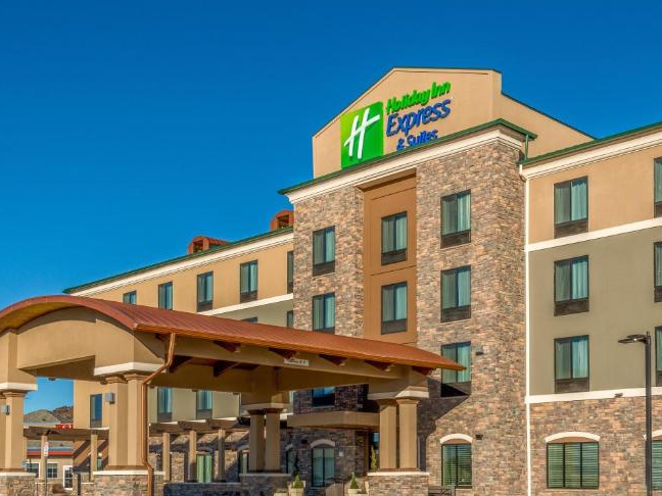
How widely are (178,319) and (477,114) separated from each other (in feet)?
59.5

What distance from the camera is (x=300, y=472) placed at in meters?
51.3

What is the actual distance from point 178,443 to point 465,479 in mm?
23778

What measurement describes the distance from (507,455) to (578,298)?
6.57 meters

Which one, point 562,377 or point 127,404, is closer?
point 127,404

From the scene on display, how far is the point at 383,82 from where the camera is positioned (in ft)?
164

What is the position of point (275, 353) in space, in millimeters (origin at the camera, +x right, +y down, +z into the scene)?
(-1817, 3451, 36283)

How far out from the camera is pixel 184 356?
3317 centimetres

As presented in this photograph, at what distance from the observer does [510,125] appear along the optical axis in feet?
145

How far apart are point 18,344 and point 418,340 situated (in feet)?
54.3

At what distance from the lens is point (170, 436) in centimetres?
6217

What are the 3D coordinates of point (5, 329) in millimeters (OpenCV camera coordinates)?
(-10923, 2722, 37334)

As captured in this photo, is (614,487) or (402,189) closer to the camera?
(614,487)

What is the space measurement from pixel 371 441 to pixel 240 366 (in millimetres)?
8985

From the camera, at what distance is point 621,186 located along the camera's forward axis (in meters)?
41.1

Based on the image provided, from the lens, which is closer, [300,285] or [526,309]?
[526,309]

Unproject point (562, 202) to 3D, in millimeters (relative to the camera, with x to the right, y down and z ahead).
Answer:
(9091, -1785, 43327)

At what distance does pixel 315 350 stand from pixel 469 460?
9.93m

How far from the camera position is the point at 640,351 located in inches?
1574

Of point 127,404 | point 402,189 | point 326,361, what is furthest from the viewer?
point 402,189

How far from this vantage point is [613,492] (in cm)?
3959

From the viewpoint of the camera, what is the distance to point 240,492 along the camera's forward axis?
1954 inches

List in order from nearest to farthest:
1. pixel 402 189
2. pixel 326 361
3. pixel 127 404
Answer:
pixel 127 404
pixel 326 361
pixel 402 189
